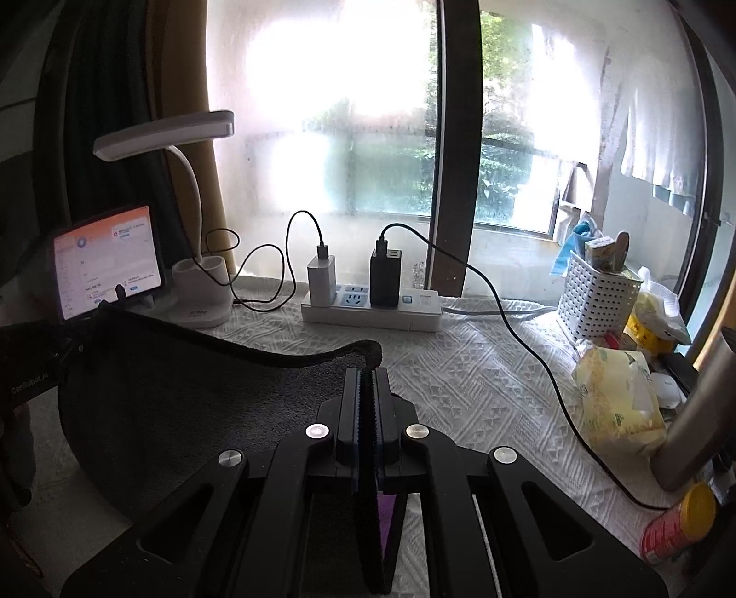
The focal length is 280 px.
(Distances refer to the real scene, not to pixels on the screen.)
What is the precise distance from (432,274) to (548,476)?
41.2cm

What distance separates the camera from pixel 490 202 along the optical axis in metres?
0.482

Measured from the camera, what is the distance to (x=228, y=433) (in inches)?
5.30

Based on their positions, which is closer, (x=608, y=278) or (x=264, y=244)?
(x=608, y=278)

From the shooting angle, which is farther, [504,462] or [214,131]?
[214,131]

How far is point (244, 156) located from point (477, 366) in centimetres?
57.5

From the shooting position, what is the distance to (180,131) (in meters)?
0.186

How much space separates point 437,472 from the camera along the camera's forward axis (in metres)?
0.060

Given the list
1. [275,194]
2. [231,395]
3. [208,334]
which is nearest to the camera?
[231,395]

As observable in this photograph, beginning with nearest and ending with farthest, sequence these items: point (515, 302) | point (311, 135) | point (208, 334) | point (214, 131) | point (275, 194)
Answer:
1. point (214, 131)
2. point (208, 334)
3. point (515, 302)
4. point (311, 135)
5. point (275, 194)

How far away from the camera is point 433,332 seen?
1.203 feet

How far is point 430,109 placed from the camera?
0.422 meters

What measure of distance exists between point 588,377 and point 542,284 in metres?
0.392

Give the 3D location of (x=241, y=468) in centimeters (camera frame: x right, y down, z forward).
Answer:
(-3.3, 4.4, 6.0)

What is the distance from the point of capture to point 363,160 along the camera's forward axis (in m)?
0.490

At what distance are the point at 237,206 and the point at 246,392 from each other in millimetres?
522

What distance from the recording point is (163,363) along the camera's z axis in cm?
16.7

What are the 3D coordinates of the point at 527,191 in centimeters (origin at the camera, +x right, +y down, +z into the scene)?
(31.6, -21.3, 45.7)

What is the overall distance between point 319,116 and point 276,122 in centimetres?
9.1

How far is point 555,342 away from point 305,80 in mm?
622

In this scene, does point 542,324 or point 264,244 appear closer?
point 542,324

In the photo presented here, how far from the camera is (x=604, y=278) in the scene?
0.860 ft

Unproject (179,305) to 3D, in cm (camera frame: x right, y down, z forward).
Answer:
(-29.5, 0.7, 38.3)
